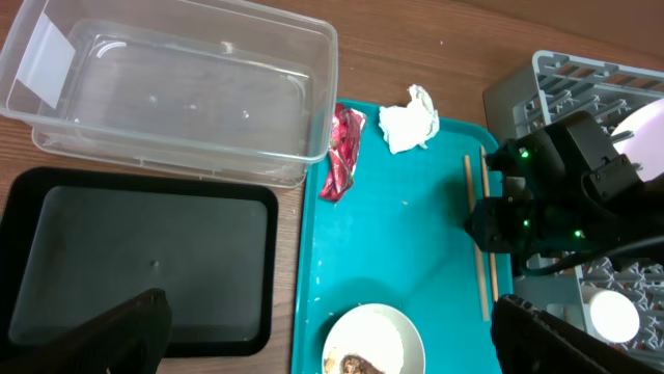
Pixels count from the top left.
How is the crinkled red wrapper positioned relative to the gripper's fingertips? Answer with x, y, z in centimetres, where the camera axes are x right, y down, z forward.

(2.3, -12.6, 37.0)

